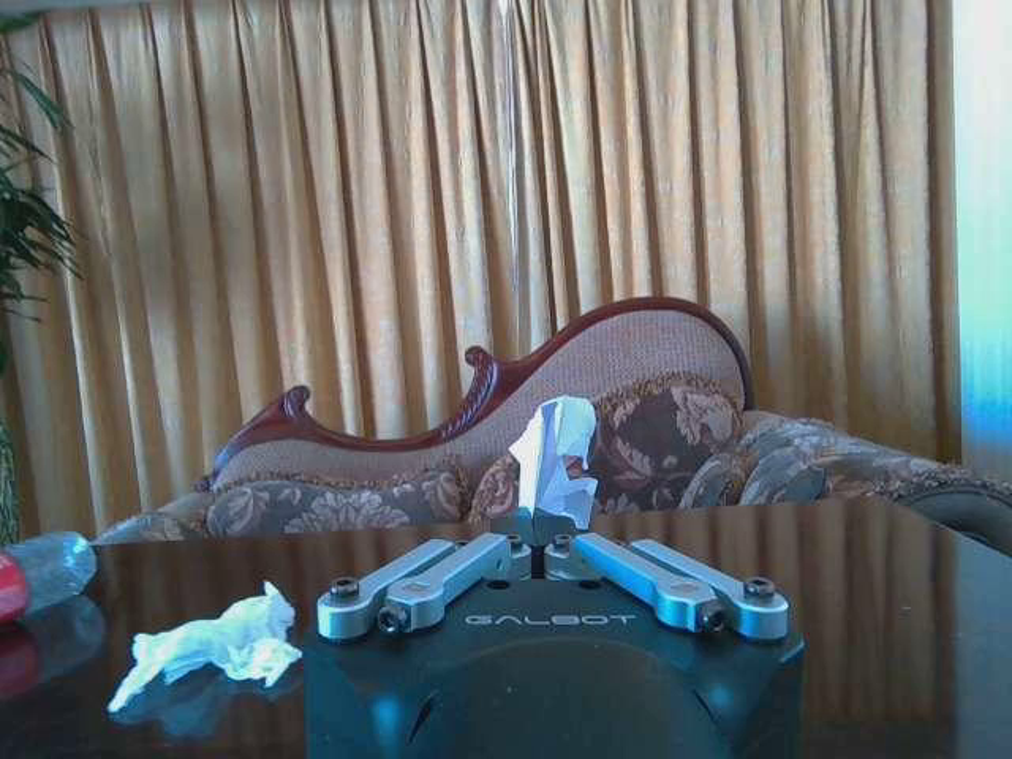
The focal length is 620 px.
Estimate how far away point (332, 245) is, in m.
2.40
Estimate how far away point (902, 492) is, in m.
1.00
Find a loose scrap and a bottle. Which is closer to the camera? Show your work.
Loose scrap: at (214, 649), depth ≈ 42.2 cm
Bottle: at (40, 574), depth ≈ 53.4 cm
Depths: 42.2 < 53.4
Answer: loose scrap
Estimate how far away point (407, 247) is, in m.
2.40
